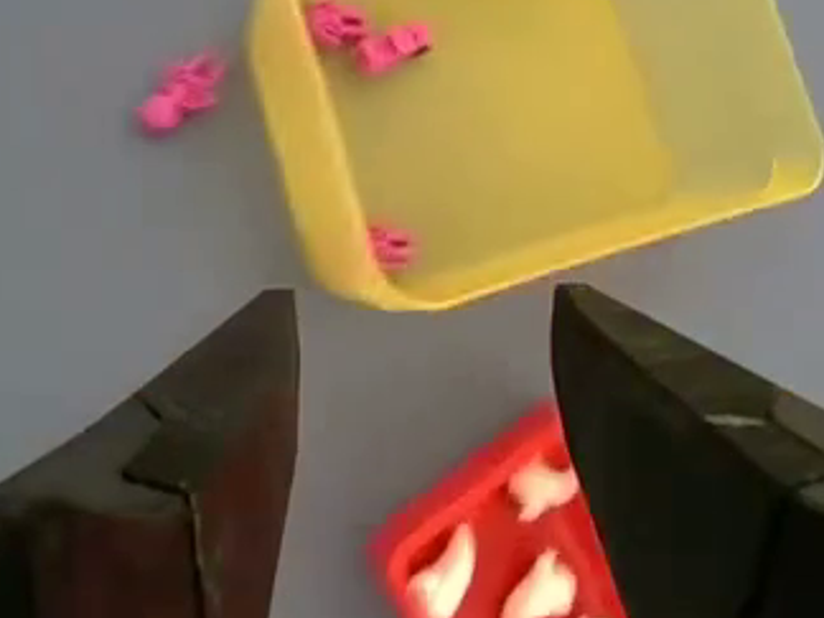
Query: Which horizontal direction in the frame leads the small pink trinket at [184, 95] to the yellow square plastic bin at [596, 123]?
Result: Right.
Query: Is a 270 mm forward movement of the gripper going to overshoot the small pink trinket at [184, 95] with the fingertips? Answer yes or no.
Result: Yes.
